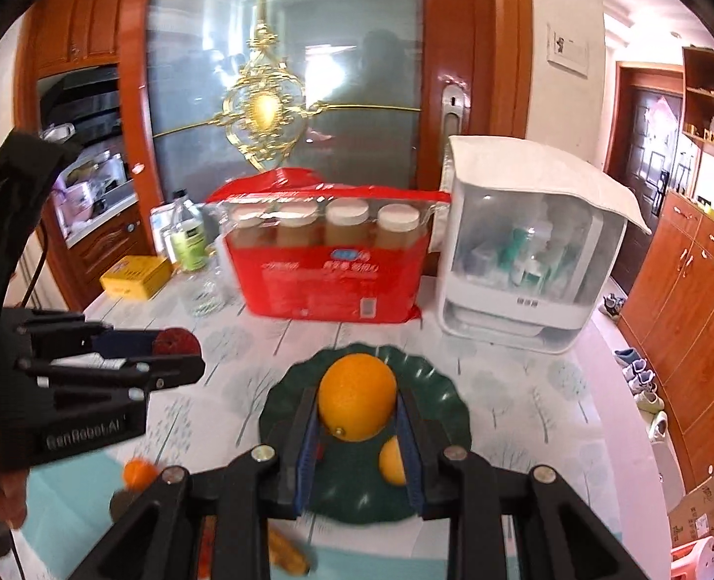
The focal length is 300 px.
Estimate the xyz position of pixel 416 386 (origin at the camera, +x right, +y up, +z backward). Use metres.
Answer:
(0.076, -0.123, -0.366)

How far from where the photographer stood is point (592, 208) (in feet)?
0.957

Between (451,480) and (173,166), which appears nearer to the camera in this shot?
(451,480)

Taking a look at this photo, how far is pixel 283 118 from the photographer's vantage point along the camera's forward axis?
1.674 feet

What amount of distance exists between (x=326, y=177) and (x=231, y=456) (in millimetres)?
513

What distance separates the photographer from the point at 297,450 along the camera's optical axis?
0.240ft

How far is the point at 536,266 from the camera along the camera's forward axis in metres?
0.363

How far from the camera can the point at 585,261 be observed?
1.089 feet

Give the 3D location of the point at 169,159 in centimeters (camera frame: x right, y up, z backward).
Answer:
(-44.7, 32.7, -57.7)

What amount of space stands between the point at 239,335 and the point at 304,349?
116 mm

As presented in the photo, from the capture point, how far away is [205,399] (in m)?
0.353

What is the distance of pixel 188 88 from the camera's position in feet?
1.559

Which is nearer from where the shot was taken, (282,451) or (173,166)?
(282,451)

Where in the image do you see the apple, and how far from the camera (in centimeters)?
(175, 342), 15.6 centimeters

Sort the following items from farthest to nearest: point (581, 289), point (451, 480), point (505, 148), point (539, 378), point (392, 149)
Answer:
point (392, 149)
point (539, 378)
point (581, 289)
point (505, 148)
point (451, 480)

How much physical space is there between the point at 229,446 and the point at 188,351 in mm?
212

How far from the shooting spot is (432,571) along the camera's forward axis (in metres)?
0.186

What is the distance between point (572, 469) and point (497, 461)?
0.372ft

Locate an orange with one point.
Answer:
(357,396)
